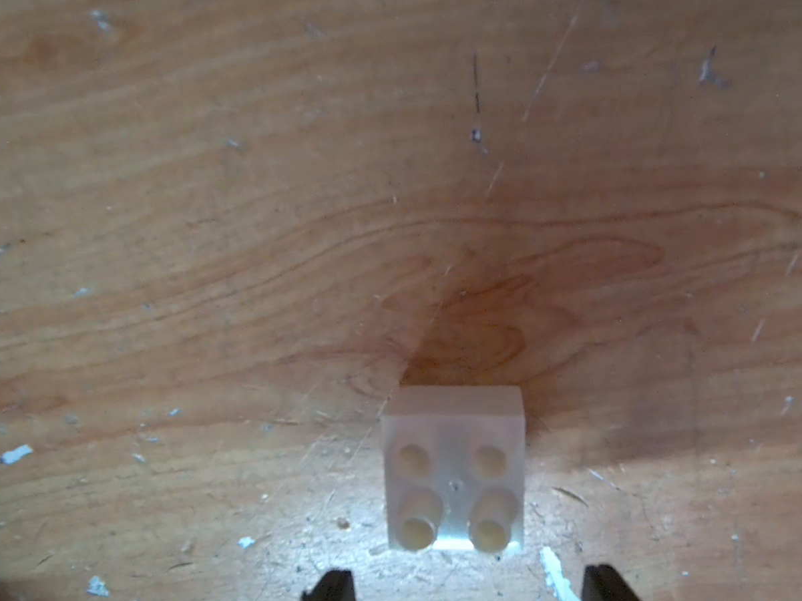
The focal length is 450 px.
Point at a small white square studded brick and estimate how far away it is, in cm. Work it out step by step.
Location: (453, 431)
Edge pixels: (384, 469), (523, 469)
Apparent span = 523 - 384 = 139 px
True span: about 3.1 cm
Distance from the camera = focal length * true span / apparent span = 450 * 3.1 / 139 = 10.0 cm
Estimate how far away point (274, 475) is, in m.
0.127
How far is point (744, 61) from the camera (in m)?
0.100
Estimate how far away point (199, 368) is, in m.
0.122
